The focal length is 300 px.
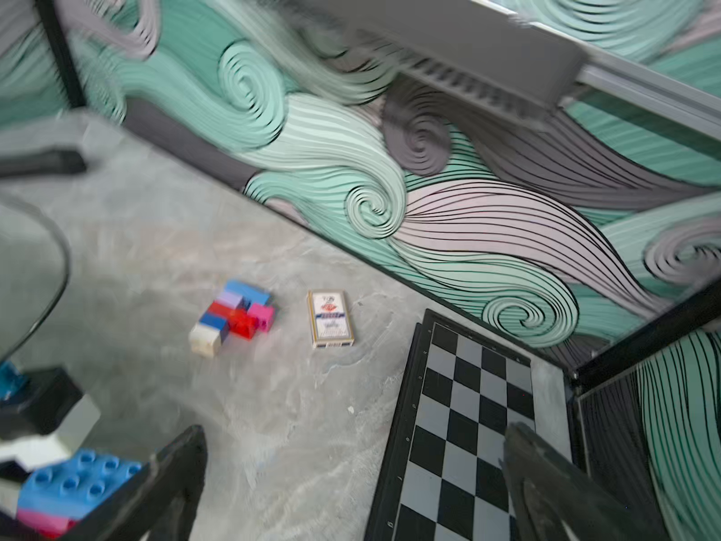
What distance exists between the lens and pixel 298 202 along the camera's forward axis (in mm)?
626

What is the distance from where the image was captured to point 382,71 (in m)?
0.46

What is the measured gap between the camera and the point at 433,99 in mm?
449

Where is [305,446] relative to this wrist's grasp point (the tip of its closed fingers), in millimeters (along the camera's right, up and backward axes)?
(-63, -144, -263)

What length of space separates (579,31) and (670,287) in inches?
14.02

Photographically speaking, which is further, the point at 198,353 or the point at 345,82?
the point at 345,82

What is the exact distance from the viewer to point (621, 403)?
48.8 centimetres

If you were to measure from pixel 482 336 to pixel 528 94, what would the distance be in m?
0.33

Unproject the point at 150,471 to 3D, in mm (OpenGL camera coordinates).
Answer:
(-52, -46, -74)

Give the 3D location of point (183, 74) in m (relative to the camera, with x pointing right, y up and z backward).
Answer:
(-0.346, 0.356, -0.575)

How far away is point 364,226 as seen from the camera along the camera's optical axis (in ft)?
1.96

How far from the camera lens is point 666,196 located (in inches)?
15.83

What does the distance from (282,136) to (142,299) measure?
1.148 ft

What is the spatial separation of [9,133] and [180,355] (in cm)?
55.9

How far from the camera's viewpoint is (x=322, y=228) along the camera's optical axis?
63.6 centimetres

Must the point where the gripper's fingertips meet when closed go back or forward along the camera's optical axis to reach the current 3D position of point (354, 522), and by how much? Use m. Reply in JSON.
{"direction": "forward", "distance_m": 0.227}

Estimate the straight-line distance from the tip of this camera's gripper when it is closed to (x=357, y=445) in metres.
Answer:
0.32

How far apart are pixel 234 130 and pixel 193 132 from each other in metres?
0.11

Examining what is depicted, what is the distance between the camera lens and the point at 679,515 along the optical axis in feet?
1.15

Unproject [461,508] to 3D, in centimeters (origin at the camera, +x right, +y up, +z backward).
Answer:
(10.7, -23.7, -33.0)

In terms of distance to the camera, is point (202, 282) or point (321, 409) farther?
point (202, 282)

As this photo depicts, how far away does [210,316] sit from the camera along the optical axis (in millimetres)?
394

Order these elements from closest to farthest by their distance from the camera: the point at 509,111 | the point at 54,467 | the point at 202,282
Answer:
the point at 54,467 → the point at 509,111 → the point at 202,282

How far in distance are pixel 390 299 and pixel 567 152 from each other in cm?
32.4

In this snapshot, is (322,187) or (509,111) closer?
(509,111)

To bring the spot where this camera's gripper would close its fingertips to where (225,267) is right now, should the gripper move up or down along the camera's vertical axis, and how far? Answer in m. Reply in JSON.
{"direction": "up", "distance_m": 0.055}

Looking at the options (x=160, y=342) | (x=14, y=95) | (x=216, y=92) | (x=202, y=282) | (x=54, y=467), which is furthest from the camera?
(x=14, y=95)
